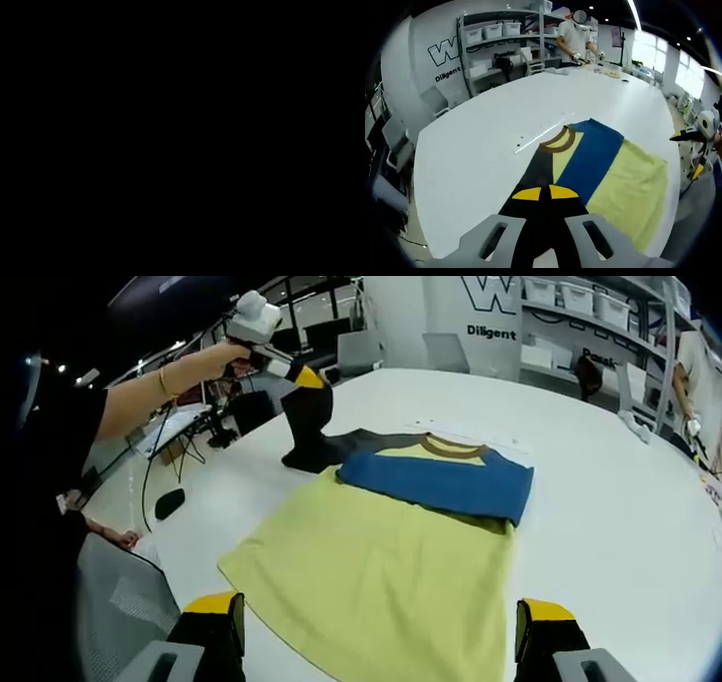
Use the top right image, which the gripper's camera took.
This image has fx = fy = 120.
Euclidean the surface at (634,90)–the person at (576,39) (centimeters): 93.1
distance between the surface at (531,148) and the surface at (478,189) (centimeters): 20.1
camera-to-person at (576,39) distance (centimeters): 107.4
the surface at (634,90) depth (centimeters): 76.8
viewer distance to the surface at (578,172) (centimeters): 28.4
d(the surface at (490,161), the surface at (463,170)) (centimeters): 10.0
